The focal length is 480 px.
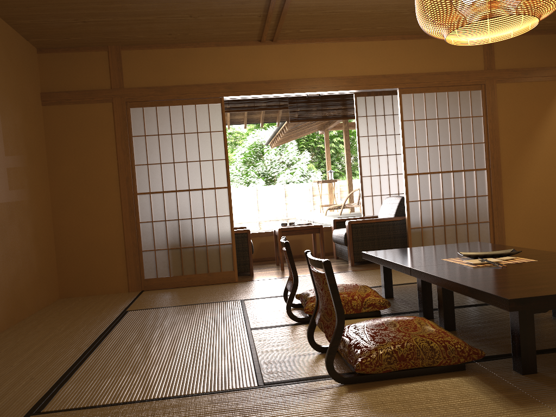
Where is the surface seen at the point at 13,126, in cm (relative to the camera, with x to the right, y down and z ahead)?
(-224, -78, 408)

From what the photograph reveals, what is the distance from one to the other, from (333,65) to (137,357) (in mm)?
3683

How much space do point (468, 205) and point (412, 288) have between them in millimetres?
5277

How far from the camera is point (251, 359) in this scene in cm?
250

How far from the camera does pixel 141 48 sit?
16.0 feet

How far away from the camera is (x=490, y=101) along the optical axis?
533 cm

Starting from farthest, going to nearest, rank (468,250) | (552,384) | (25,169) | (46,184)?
(46,184), (25,169), (468,250), (552,384)

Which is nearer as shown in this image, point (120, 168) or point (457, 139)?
point (120, 168)

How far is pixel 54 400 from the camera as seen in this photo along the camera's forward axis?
7.03ft

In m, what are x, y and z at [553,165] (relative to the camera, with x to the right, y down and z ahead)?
(3.11, -0.59, 5.45)

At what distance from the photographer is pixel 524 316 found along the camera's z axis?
203cm

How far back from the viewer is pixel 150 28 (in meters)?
4.46

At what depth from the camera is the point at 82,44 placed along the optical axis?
4.75 meters

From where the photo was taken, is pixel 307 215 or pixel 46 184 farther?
pixel 307 215

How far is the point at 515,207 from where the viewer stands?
541 cm

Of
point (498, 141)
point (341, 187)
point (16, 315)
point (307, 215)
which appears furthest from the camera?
point (341, 187)

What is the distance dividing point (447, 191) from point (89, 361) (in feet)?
24.8

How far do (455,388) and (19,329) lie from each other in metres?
3.15

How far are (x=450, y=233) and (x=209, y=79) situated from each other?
5.52 metres

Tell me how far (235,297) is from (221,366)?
1.79 metres

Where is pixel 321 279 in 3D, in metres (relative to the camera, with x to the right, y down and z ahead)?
(0.20, 0.28, 2.18)

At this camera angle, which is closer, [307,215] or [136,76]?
[136,76]

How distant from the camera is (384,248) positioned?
5603 millimetres
